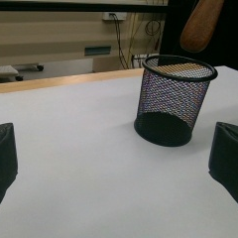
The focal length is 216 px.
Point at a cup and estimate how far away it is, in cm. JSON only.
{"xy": [174, 101], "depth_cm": 25.4}
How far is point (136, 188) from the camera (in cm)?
22.3
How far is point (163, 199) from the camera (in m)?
0.21
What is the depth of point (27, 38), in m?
1.33
